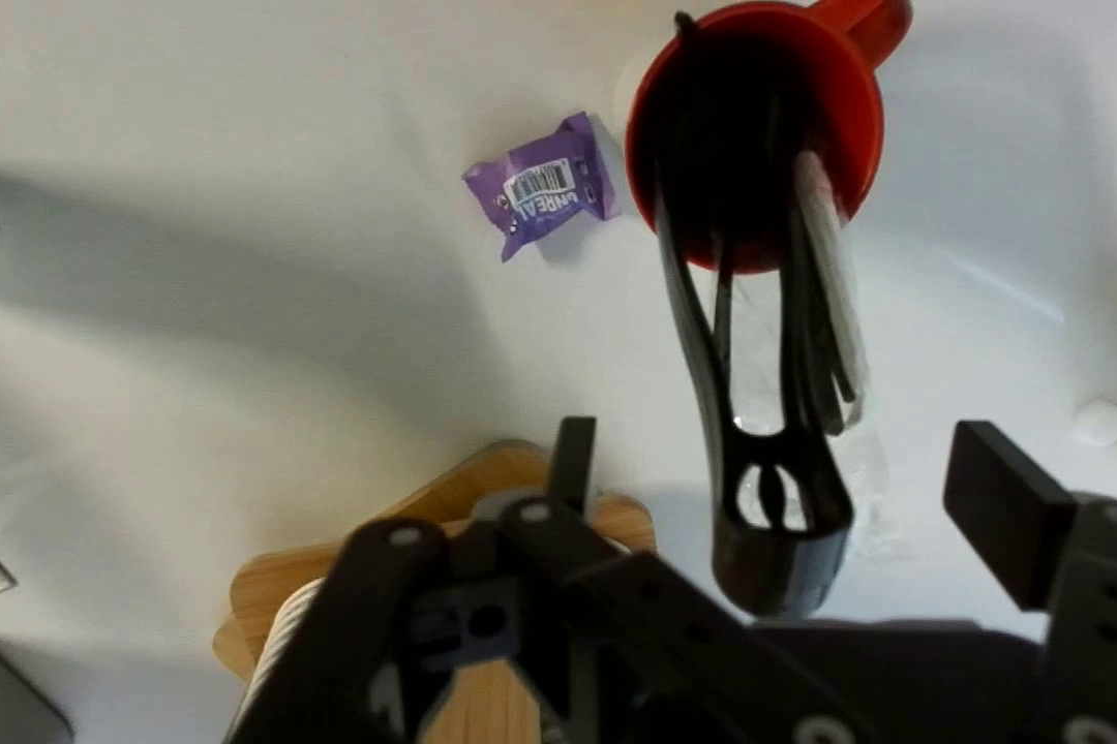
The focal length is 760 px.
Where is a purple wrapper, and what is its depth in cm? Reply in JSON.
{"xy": [545, 182], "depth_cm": 33.3}
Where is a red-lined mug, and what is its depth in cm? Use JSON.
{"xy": [839, 34], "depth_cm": 23.5}
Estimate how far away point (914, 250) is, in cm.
39.4
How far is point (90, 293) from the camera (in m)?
0.349
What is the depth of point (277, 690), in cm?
8.2
